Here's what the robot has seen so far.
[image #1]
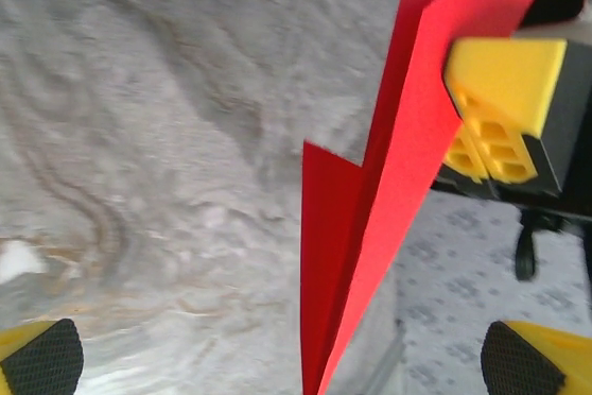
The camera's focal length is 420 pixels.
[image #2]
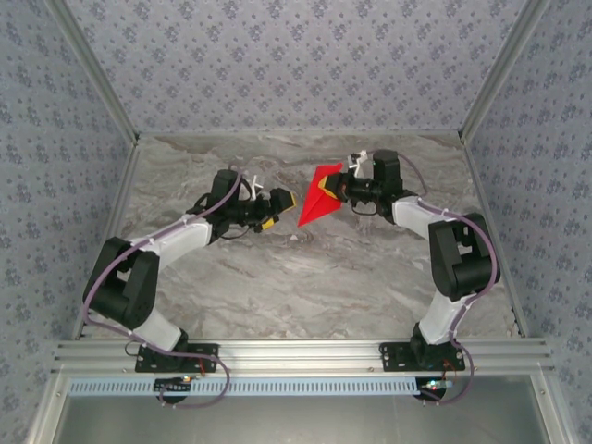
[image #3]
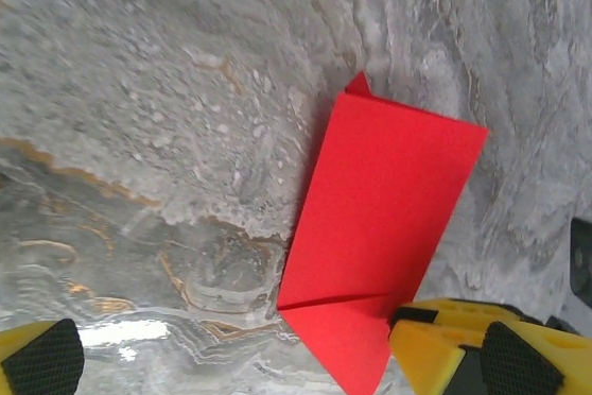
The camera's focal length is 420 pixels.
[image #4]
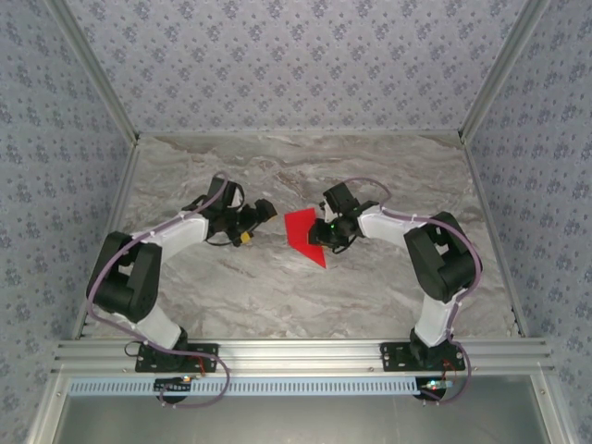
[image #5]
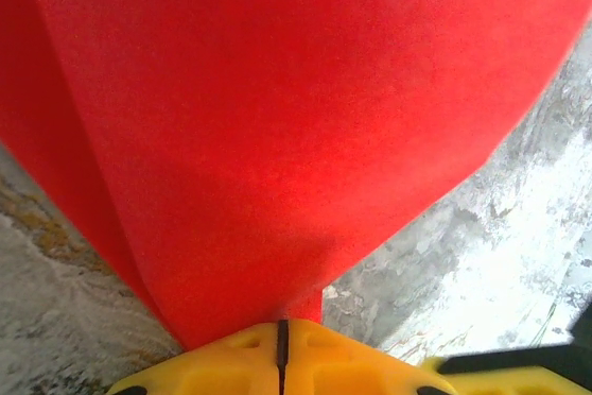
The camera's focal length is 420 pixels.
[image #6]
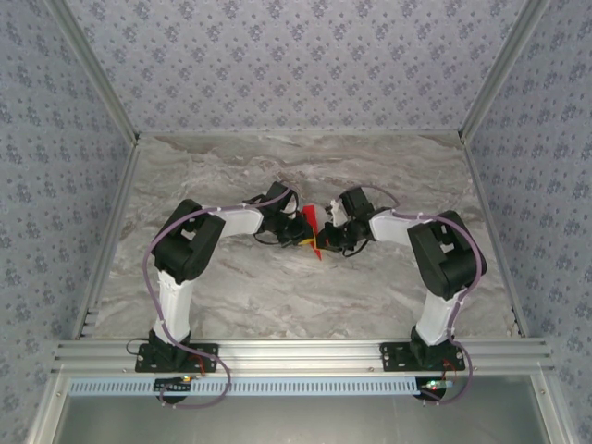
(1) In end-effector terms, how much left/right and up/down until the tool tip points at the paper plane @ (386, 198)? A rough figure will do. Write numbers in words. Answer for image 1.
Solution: right three centimetres and up one centimetre
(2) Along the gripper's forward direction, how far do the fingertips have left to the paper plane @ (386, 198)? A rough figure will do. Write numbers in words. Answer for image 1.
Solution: five centimetres
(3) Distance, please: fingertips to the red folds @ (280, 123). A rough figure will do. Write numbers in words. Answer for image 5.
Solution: five centimetres
